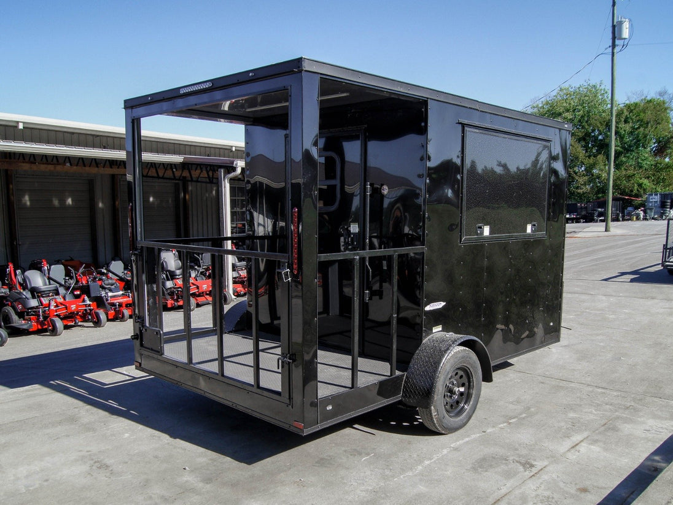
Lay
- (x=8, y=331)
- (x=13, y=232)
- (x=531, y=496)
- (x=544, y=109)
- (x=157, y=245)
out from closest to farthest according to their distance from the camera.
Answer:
1. (x=531, y=496)
2. (x=157, y=245)
3. (x=8, y=331)
4. (x=13, y=232)
5. (x=544, y=109)

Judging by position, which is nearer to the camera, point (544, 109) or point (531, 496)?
point (531, 496)

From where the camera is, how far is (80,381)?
6098 millimetres

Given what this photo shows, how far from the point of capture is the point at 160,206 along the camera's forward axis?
15.6 m

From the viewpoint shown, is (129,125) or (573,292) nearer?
(129,125)

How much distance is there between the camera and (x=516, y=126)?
528 cm

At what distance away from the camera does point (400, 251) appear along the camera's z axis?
414cm

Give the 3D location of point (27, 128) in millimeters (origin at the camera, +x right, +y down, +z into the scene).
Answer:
(-6258, -2511, 10977)

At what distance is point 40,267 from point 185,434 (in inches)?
294

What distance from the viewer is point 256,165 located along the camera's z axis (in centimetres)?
569

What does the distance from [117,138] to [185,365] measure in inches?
390

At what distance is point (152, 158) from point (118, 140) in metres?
1.59

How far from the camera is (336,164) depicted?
524 cm

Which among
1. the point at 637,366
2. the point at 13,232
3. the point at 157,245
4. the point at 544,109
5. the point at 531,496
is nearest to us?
the point at 531,496

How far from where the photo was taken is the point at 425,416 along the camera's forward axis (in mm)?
4324

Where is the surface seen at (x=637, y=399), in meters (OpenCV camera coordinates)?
(3.03, 1.48, 5.46)

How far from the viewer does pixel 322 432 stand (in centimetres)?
466

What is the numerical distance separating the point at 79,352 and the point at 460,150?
590 cm

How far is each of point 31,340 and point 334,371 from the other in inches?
245

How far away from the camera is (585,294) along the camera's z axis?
12133mm

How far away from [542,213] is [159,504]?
180 inches

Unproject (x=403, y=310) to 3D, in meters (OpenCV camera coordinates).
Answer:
(0.57, 0.49, 4.65)

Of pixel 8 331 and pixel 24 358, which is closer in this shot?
pixel 24 358
